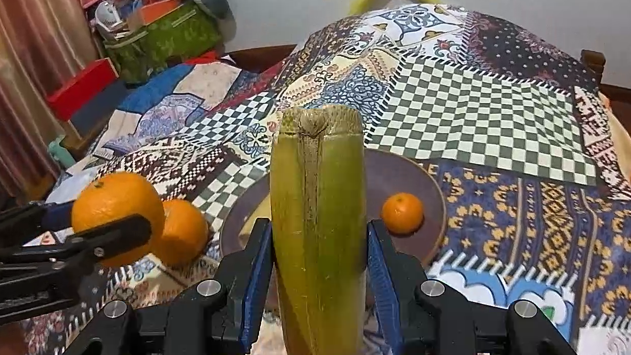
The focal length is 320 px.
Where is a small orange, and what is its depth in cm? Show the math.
Position in the image: (401, 213)
Endpoints: (380, 213), (423, 213)
Span in pixels = 423 - 380 = 43 px
True span ≈ 3.3 cm
Distance from the camera = focal length · true span / span in pixels = 320 · 3.3 / 43 = 24.6 cm
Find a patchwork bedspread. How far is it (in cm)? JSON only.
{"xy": [505, 119], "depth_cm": 31.2}
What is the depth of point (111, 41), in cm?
140.2
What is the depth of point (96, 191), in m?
0.159
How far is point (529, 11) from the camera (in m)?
1.001
